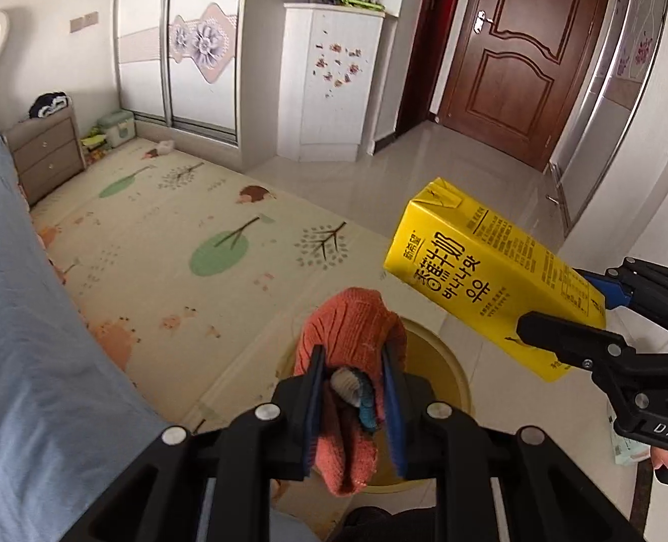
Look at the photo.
At what distance from the camera does the spot at (537, 65) appear?
~1.399 m
How far is the spot at (566, 337) from where the picture was taken?
~0.104 m
What's the depth to the spot at (160, 166)?
~1.258 m
Camera-to-spot at (347, 216) range?
~1.112 m
Measure the spot at (566, 337) to the spot at (153, 337), straight line.
~0.824 m
I'd like the distance from the camera to the spot at (153, 337).
~0.686 m
